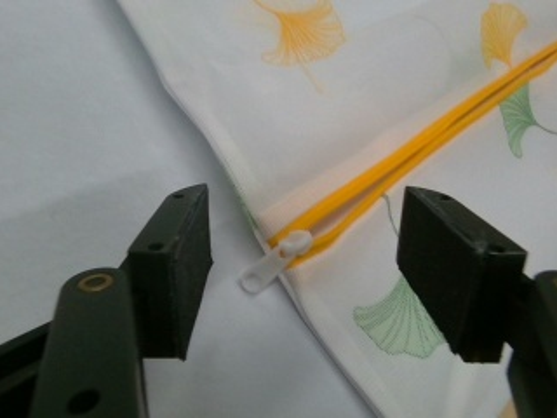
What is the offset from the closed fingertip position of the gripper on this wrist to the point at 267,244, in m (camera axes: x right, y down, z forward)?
(-0.011, 0.011, 0.030)

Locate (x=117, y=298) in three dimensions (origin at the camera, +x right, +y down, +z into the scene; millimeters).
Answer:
(-27, 15, 62)

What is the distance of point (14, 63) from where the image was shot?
12.8 centimetres

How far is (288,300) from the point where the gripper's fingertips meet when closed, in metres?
0.04

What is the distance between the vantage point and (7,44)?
0.13 m

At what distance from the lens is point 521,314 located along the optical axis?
6.9cm

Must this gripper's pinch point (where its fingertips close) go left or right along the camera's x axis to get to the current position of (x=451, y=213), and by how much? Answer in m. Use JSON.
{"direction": "right", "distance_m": 0.032}

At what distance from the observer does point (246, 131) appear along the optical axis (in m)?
0.15

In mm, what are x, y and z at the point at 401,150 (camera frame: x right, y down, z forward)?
(57, -27, 179)

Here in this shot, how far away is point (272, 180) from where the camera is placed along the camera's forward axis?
0.15 meters

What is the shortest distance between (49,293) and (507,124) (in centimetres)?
23.7

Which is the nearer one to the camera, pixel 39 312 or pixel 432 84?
pixel 39 312

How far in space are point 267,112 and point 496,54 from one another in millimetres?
165

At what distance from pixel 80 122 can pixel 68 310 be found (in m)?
0.09

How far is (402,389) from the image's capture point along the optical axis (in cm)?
14.9

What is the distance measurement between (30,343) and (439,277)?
0.269ft

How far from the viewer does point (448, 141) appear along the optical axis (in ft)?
0.64

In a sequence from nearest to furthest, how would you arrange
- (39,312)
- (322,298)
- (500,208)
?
(39,312) → (322,298) → (500,208)

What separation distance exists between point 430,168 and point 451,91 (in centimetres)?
5.2

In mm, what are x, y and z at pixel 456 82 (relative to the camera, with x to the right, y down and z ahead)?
(98, -69, 209)

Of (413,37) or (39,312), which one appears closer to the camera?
(39,312)

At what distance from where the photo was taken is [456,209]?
8.8cm

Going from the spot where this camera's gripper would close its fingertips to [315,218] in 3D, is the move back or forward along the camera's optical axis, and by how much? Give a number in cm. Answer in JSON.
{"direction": "forward", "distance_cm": 3.8}

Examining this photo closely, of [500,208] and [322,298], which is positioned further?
[500,208]

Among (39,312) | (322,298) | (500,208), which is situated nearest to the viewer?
(39,312)

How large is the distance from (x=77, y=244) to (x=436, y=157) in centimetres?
16.3

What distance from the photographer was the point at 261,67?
0.16 m
